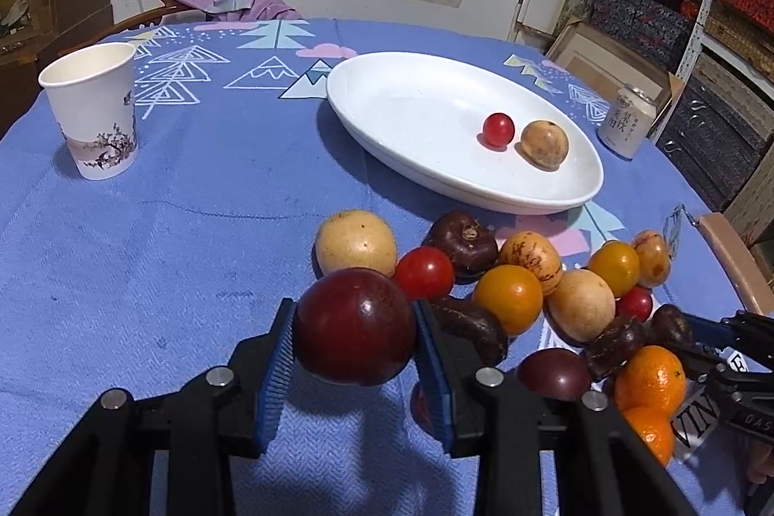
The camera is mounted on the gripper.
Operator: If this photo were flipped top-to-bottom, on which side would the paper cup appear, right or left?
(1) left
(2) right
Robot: (1) left
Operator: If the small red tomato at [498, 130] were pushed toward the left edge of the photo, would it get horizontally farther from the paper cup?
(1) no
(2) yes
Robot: (1) no
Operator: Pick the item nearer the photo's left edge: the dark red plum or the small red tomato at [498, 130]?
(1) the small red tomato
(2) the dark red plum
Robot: (2) the dark red plum
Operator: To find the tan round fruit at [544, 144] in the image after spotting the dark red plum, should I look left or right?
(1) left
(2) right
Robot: (2) right
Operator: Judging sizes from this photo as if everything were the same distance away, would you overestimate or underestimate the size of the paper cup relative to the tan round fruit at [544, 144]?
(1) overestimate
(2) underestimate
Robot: (1) overestimate
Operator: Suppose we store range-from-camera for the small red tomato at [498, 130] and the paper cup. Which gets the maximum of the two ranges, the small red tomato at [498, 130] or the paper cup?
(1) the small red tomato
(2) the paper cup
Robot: (1) the small red tomato
